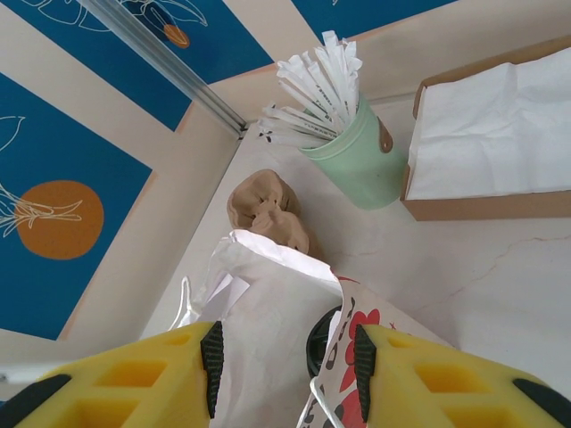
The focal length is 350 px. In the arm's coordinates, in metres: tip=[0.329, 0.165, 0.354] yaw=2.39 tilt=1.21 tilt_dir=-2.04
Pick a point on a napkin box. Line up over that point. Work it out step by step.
Napkin box: pixel (551, 204)
Going straight down, the gripper lands: below the image
Offset right in the image ≈ 0.107 m
Offset up in the image ≈ 0.194 m
Image right, in the arm's axes = (cos(yaw), sin(yaw)) = (cos(2.39), sin(2.39)) = (-0.731, 0.683)
Image up, in the arm's axes = (-sin(yaw), cos(yaw)) = (-0.683, -0.731)
Move = offset right × image right + offset up × image up = 0.107 × (-0.731, 0.683) + 0.194 × (-0.683, -0.731) = (-0.211, -0.069) m
Goal = tip + move = (0.329, 0.165) + (-0.211, -0.069) = (0.118, 0.096) m
Distance to move = √((-0.211)² + (-0.069)²) = 0.222 m
Lined up before moving (within 0.02 m)? 0.222 ≥ 0.02, so no
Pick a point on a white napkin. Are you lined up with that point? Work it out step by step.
White napkin: pixel (492, 131)
Going straight down, the gripper lands: below the image
Offset right in the image ≈ 0.091 m
Offset up in the image ≈ 0.305 m
Image right, in the arm's axes = (cos(yaw), sin(yaw)) = (cos(2.39), sin(2.39)) = (-0.731, 0.683)
Image up, in the arm's axes = (-sin(yaw), cos(yaw)) = (-0.683, -0.731)
Move = offset right × image right + offset up × image up = 0.091 × (-0.731, 0.683) + 0.305 × (-0.683, -0.731) = (-0.275, -0.161) m
Goal = tip + move = (0.329, 0.165) + (-0.275, -0.161) = (0.054, 0.004) m
Distance to move = √((-0.275)² + (-0.161)²) = 0.319 m
Lined up (within 0.02 m)? 0.319 ≥ 0.02, so no
